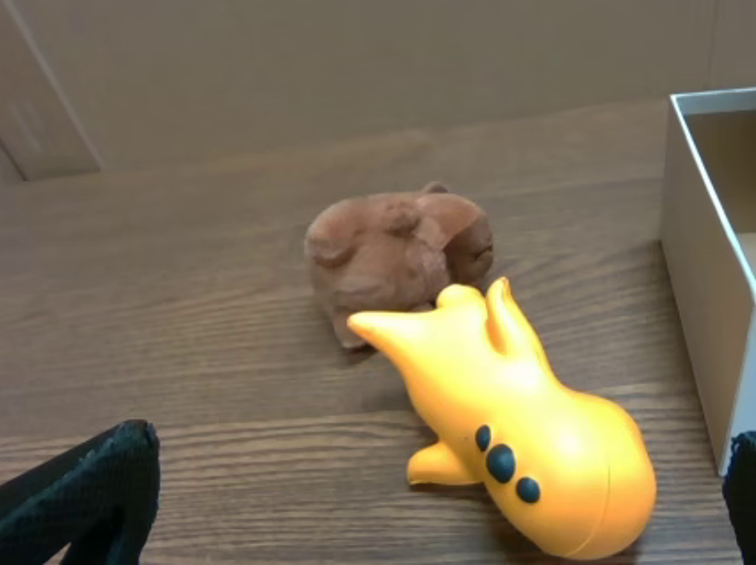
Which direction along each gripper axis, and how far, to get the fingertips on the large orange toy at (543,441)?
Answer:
3.4 centimetres right, then 7.9 centimetres down, then 8.3 centimetres forward
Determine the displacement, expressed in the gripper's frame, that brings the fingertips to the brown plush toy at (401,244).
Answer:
2.7 centimetres left, then 7.0 centimetres down, then 22.4 centimetres forward
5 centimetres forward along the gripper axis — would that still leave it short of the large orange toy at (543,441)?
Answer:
Yes
